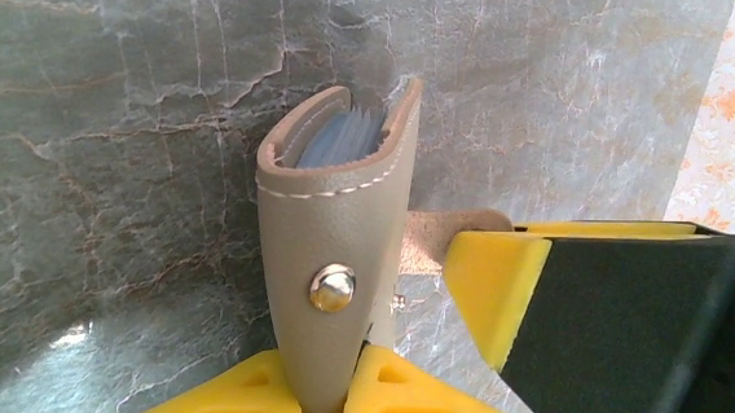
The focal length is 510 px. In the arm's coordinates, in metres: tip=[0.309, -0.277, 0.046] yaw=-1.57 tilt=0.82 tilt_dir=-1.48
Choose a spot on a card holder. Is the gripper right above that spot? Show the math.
Card holder: pixel (340, 202)
Going straight down, the gripper lands at: (210, 306)
Error right in the image ≈ -0.008 m, ignoring height (the point only appears right of the landing spot because of the viewpoint)
Error up in the image ≈ 0.042 m
Image right, in the arm's axes = (cos(yaw), sin(yaw)) = (cos(-1.57), sin(-1.57)) = (0.001, -1.000)
Image up, in the arm's axes = (-sin(yaw), cos(yaw)) = (1.000, 0.001)
Move = error right · image right + error up · image up = -0.008 · (0.001, -1.000) + 0.042 · (1.000, 0.001) = (0.042, 0.008) m
Target = tip + move = (0.309, -0.277) + (0.042, 0.008) = (0.351, -0.269) m
Length of the move = √(0.042² + 0.008²) = 0.043 m
Lined up (within 0.02 m)? 0.043 ≥ 0.02, so no
